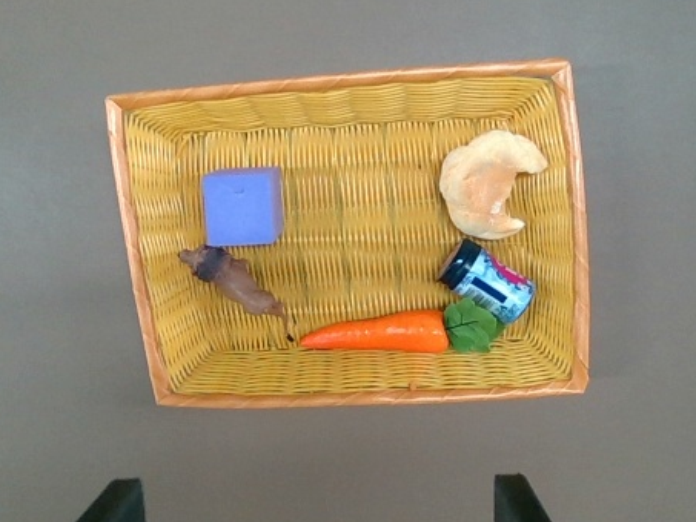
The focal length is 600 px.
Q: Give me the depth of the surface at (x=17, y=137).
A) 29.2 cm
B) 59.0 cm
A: B)
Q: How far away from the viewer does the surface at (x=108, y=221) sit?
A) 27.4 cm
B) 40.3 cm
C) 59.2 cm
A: C)
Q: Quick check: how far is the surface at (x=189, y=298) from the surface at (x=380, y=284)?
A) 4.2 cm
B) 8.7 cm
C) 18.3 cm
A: C)
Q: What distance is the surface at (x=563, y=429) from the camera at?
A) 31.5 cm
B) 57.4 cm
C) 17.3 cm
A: B)
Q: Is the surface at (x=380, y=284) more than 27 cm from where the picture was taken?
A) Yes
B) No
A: A)
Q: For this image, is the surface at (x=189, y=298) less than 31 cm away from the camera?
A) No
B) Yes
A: A)
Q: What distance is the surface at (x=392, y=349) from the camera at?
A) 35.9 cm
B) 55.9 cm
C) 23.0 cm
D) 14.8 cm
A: B)
